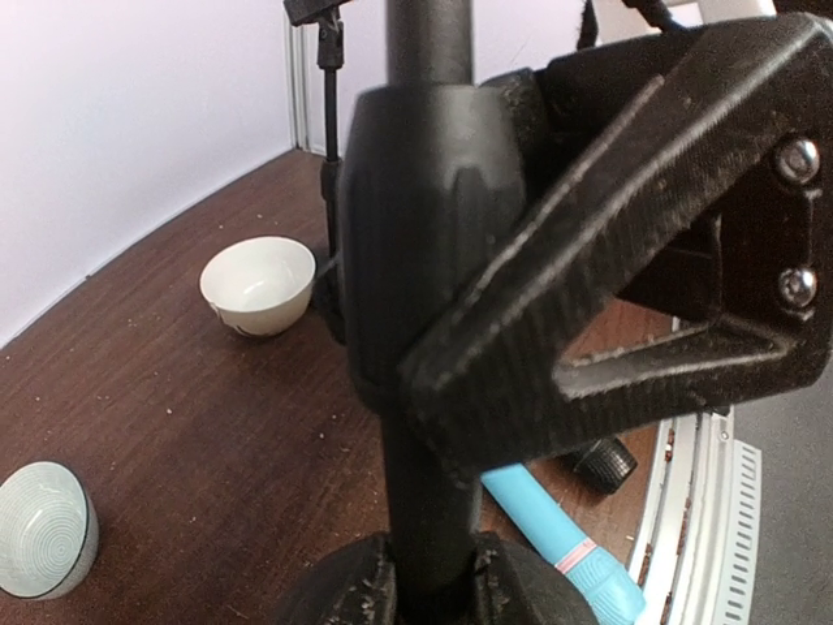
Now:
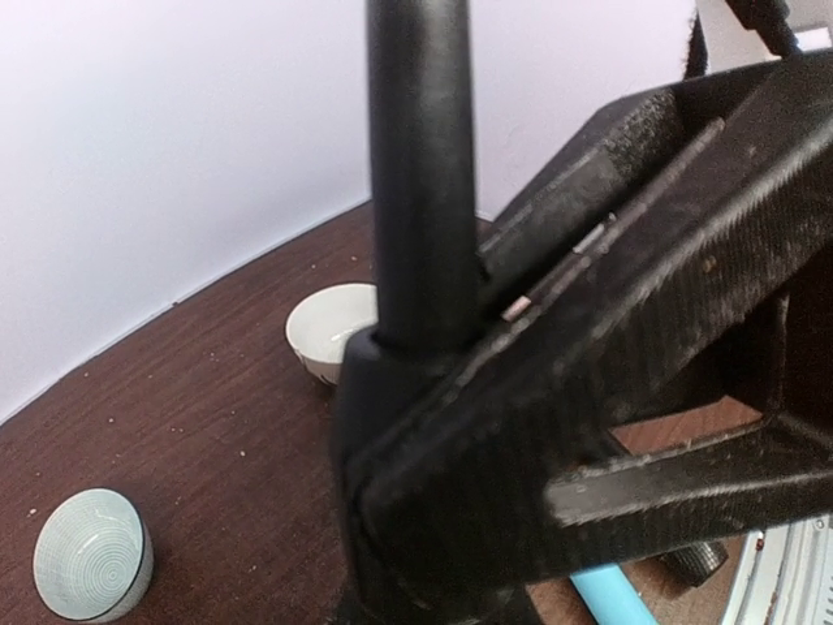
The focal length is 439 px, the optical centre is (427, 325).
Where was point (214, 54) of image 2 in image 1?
[119, 21]
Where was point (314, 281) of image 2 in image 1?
[222, 241]
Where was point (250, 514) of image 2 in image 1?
[183, 468]
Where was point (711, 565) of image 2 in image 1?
[622, 473]
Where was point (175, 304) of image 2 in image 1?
[88, 276]
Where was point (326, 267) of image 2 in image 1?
[233, 226]
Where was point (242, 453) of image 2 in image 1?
[169, 411]
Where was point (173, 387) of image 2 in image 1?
[95, 357]
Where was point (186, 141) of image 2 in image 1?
[93, 110]
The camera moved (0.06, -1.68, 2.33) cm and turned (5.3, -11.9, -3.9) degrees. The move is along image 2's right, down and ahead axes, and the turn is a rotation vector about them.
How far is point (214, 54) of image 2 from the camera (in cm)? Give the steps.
Same point in image 1: (119, 21)
Lens distortion: too large to triangulate
Depth ≈ 46.7 cm
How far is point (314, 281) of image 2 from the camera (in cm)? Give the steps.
Same point in image 1: (222, 241)
Lens distortion: too large to triangulate
Depth ≈ 57.5 cm
